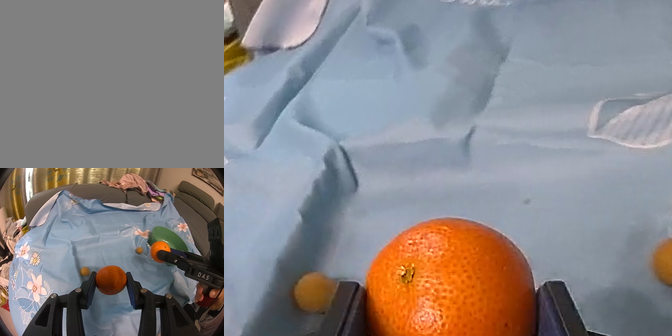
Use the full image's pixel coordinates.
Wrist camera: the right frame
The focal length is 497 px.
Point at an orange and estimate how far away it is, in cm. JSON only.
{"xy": [450, 307], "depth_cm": 10.5}
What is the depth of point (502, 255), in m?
0.114
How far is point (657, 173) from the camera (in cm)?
29.0
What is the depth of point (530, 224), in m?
0.304
